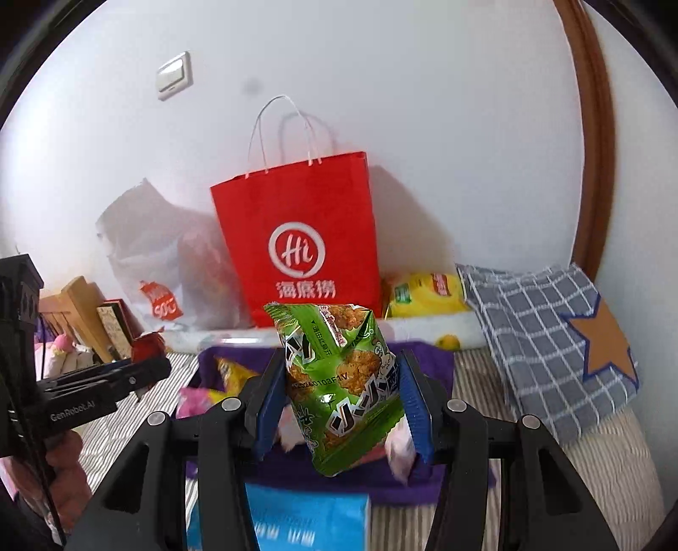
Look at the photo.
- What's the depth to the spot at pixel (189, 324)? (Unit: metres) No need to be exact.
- around 0.41 metres
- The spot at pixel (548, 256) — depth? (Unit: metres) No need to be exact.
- around 0.43 metres
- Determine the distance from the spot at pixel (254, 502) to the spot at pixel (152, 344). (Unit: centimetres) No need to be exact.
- around 15 centimetres
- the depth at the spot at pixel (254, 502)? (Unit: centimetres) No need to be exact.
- around 15 centimetres
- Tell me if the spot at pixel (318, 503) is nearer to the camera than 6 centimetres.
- no
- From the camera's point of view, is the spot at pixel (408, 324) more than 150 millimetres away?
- yes
